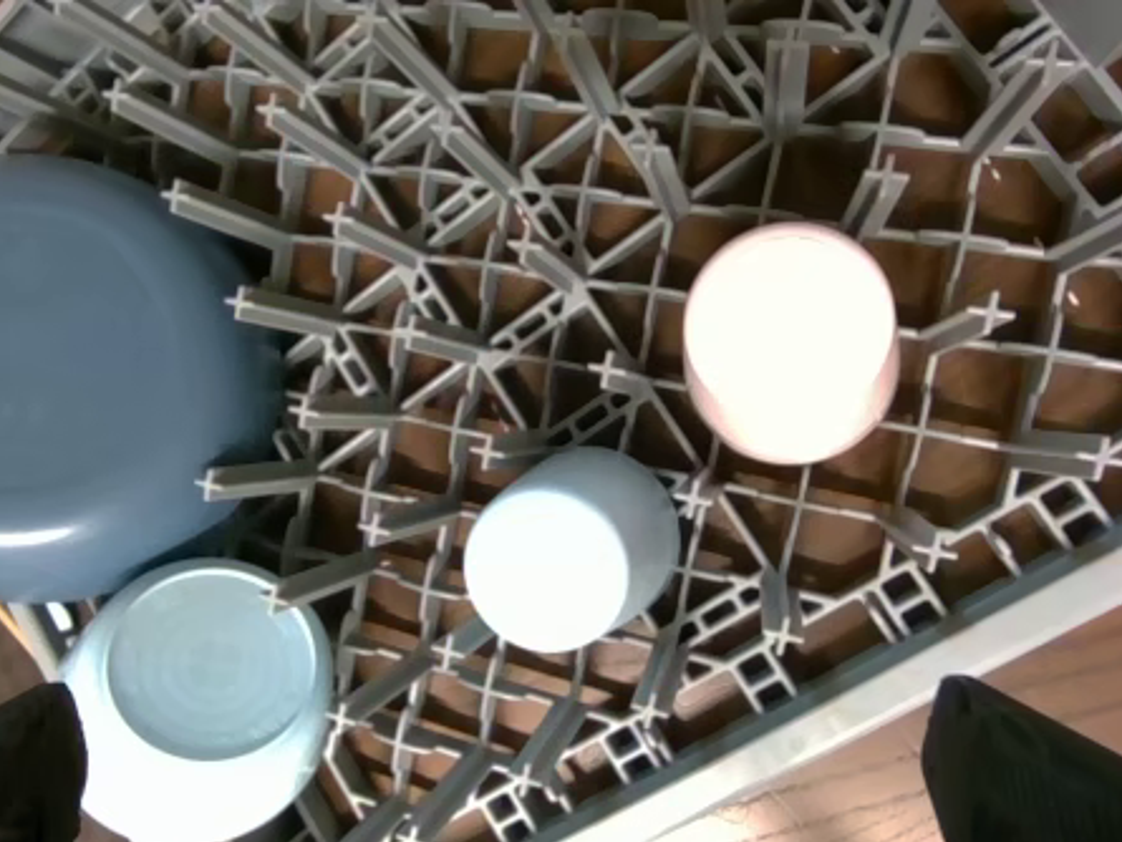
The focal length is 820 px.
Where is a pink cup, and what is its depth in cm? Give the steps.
Location: (787, 306)
Endpoints: (684, 344), (896, 344)
Span in the image = 896 − 684 = 212 px
Physical span ≈ 5.8 cm
Depth = focal length × physical span / span in the image = 820 × 5.8 / 212 = 22.4 cm
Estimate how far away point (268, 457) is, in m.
0.38
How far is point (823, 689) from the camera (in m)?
0.34
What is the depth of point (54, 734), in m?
0.09
